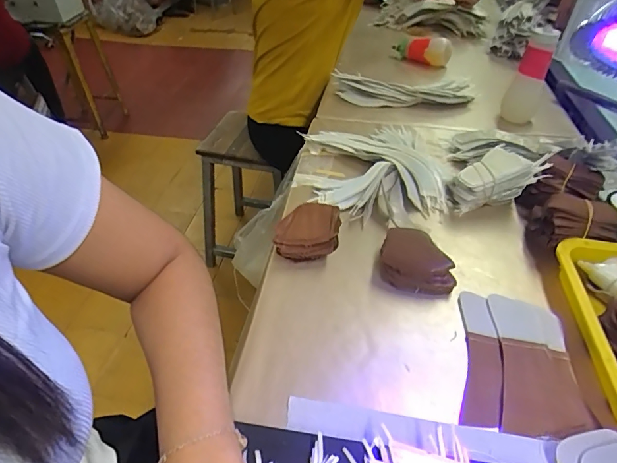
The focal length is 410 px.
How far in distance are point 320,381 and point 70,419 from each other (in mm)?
250

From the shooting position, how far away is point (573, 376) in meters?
0.418

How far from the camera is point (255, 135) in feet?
3.727

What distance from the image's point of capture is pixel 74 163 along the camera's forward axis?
0.262 m

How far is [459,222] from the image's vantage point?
60.6 centimetres

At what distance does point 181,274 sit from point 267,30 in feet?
2.738

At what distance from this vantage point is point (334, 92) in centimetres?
93.1

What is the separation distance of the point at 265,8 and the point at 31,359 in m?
0.968

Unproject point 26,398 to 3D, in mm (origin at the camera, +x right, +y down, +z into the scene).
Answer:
(-135, 80, 193)

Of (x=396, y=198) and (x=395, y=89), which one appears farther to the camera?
(x=395, y=89)

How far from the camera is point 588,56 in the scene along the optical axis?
28.8 cm

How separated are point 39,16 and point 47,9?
0.075 m

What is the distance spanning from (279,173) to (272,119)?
17.9 cm

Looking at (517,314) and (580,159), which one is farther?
(580,159)

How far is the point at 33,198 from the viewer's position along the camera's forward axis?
23.2 centimetres

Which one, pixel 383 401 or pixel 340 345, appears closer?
pixel 383 401

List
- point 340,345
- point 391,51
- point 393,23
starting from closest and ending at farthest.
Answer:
point 340,345
point 391,51
point 393,23

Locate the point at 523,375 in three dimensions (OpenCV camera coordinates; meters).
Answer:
(0.221, 0.148, 0.416)

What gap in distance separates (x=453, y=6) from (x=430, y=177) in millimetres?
834

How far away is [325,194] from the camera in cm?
63.1

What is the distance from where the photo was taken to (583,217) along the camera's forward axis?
1.709 feet

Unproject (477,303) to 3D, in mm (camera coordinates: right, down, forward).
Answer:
(201, 86, 483)

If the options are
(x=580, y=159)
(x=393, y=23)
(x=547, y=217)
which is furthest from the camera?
(x=393, y=23)
